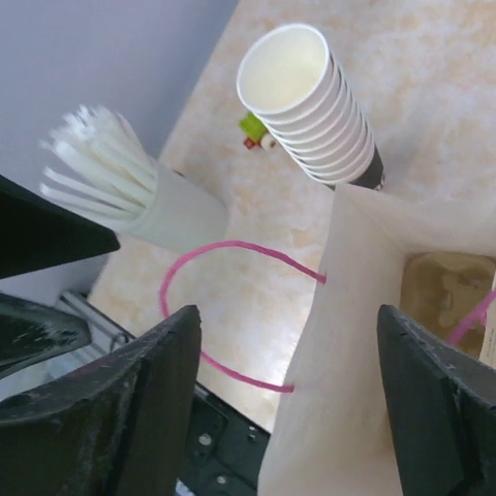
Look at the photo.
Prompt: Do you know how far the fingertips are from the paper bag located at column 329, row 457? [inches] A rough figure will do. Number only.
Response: 10

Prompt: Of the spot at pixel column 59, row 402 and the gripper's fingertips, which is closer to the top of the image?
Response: the gripper's fingertips

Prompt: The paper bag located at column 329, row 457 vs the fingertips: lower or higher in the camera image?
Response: lower

